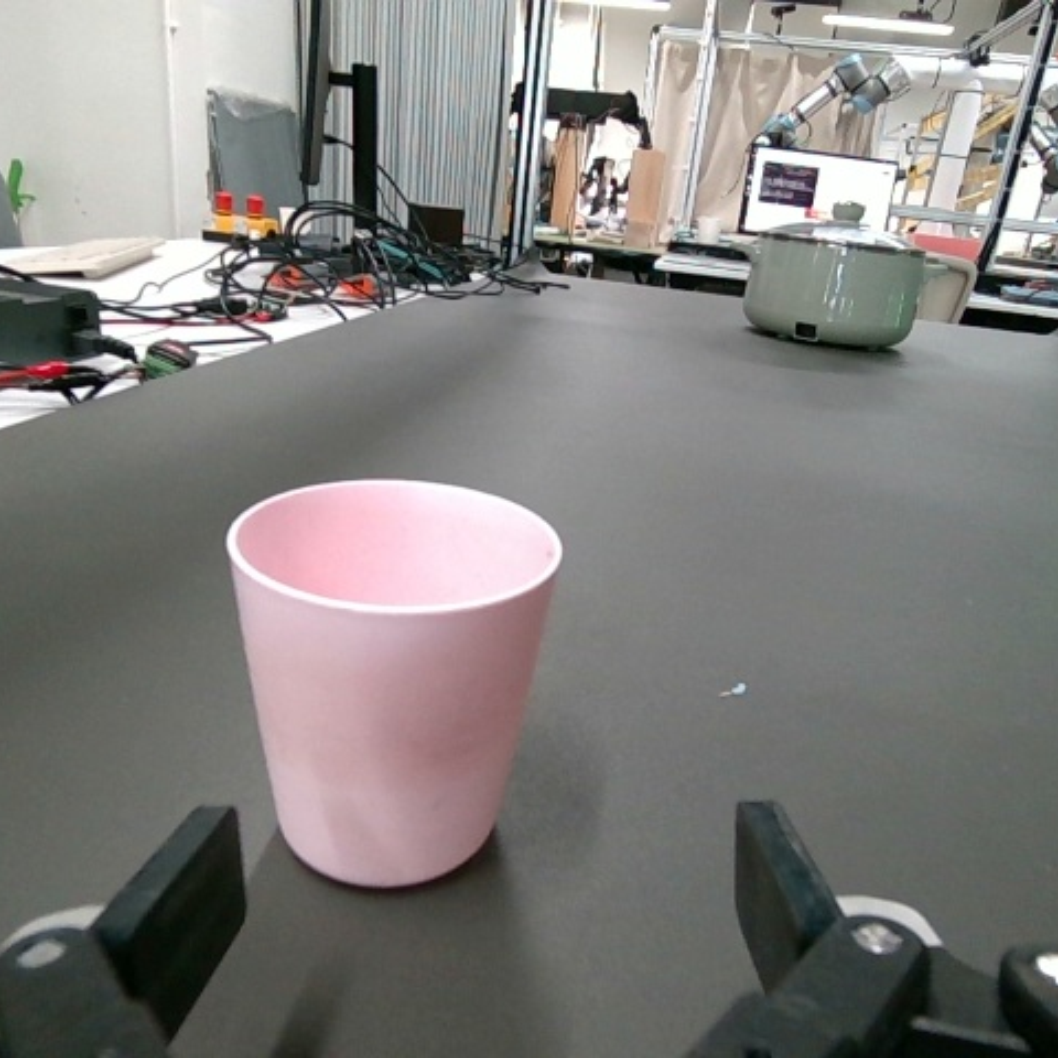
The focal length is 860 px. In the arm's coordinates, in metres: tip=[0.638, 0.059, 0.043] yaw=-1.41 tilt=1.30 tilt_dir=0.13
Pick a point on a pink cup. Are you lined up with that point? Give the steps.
Pink cup: pixel (360, 732)
Going straight down, the gripper lands at: (483, 998)
Offset right in the picture ≈ -0.029 m
Offset up in the picture ≈ 0.020 m
Picture right, in the arm's axes = (cos(yaw), sin(yaw)) = (cos(-1.41), sin(-1.41)) = (0.160, -0.987)
Picture up, in the arm's axes = (-sin(yaw), cos(yaw)) = (0.987, 0.160)
Move = offset right × picture right + offset up × picture up = -0.029 × (0.160, -0.987) + 0.020 × (0.987, 0.160) = (0.015, 0.032) m
Goal = tip + move = (0.638, 0.059) + (0.015, 0.032) = (0.653, 0.091) m
Distance to move = √(0.015² + 0.032²) = 0.035 m
Lined up (within 0.02 m)? 0.035 ≥ 0.02, so no
